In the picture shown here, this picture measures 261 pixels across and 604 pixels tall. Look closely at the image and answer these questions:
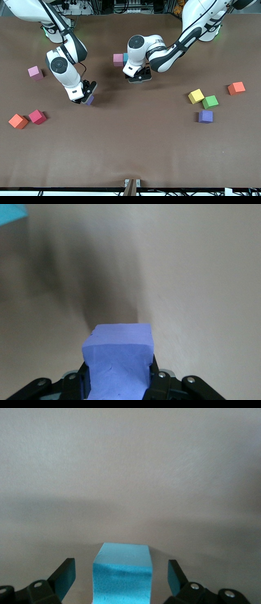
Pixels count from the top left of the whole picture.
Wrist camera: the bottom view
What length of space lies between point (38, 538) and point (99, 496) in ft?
0.335

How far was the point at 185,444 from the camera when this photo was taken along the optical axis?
192 mm

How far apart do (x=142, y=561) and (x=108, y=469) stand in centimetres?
11.7

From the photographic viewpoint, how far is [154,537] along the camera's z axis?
0.207m

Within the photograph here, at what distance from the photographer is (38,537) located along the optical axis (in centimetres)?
21.3

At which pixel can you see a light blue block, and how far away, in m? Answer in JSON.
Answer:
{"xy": [122, 573], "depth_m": 0.150}

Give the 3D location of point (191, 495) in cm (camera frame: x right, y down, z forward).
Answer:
(7.5, -1.6, 19.9)

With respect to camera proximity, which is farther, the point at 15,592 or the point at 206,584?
the point at 206,584

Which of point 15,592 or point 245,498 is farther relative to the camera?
point 245,498

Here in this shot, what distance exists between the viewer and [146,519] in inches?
8.05

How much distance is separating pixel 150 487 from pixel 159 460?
34mm

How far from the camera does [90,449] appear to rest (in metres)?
0.197

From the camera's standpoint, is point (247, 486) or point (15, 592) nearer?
point (15, 592)

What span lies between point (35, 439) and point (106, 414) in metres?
0.095

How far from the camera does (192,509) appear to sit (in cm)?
20.1

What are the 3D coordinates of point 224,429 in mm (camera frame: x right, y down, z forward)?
(112, -94, 188)

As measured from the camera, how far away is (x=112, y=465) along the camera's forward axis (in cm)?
19.8

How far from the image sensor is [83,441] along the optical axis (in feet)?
0.642
